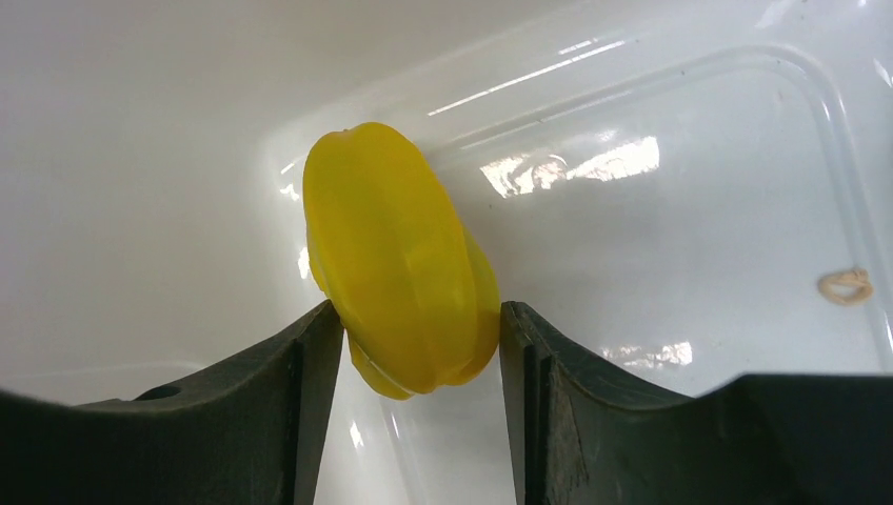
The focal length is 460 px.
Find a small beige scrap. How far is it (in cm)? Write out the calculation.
Location: (845, 284)
Endpoints: (842, 270), (849, 305)
Span in pixels = √((849 − 842)² + (305 − 270)²) = 36 px
Real span ≈ 1.3 cm
Depth = focal length × real span ÷ span in pixels = 460 × 1.3 ÷ 36 = 16.6 cm
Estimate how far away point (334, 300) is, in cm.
12.9
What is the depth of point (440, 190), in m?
0.134
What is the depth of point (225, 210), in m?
0.192
